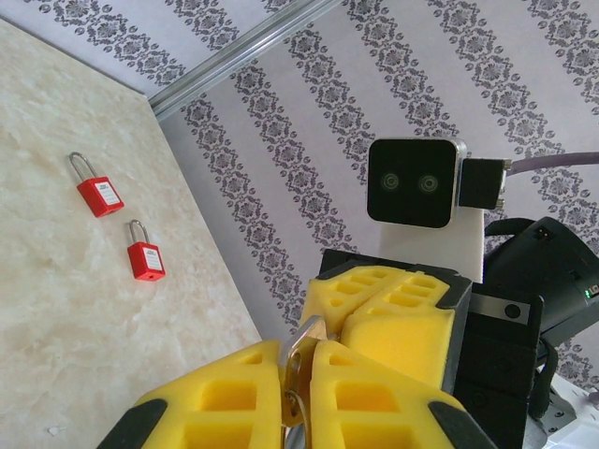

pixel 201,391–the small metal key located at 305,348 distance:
1 inch
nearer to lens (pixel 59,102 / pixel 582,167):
pixel 59,102
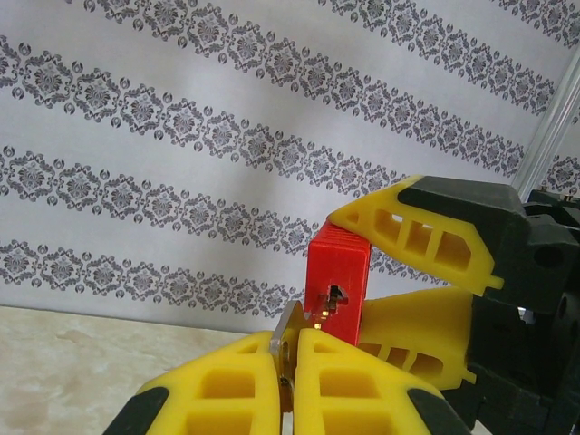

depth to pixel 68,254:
21 inches
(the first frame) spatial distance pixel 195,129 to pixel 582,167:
29 inches
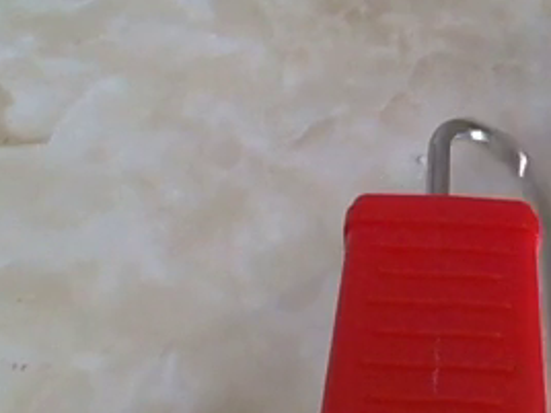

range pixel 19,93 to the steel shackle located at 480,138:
7 inches
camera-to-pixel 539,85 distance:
14 inches
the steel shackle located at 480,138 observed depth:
13 inches
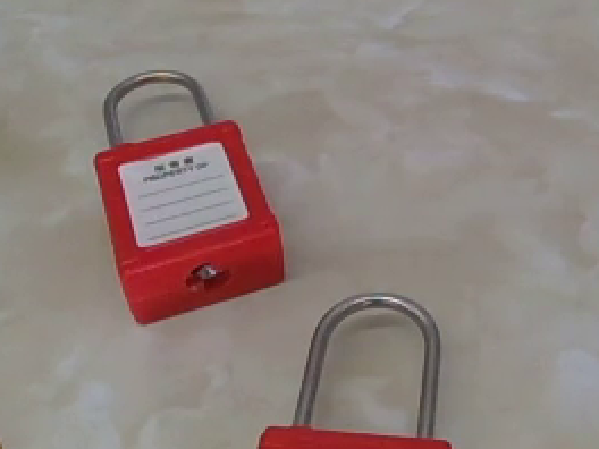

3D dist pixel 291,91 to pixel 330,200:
2 inches
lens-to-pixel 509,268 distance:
9 inches
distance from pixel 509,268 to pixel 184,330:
3 inches
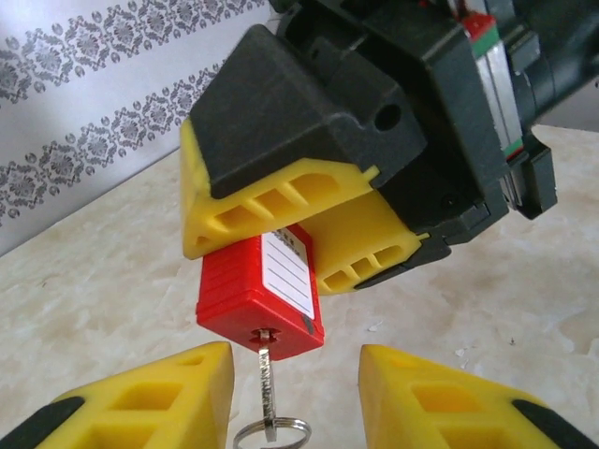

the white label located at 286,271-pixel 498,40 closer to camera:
pixel 498,40
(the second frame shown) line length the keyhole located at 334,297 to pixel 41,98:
21 inches
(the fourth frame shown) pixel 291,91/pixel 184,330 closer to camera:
pixel 184,330
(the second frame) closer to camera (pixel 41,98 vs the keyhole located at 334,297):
the keyhole located at 334,297
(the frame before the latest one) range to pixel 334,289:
9 inches
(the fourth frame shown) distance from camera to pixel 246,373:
9 inches
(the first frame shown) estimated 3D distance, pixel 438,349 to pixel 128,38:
27 inches
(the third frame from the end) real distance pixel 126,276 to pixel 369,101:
5 inches
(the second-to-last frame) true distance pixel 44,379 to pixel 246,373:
2 inches
